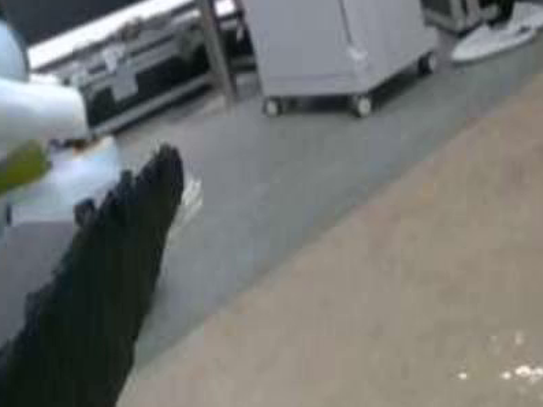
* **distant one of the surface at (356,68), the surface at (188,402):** the surface at (356,68)
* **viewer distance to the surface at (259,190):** 1.66 metres
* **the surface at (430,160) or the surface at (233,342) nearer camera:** the surface at (233,342)
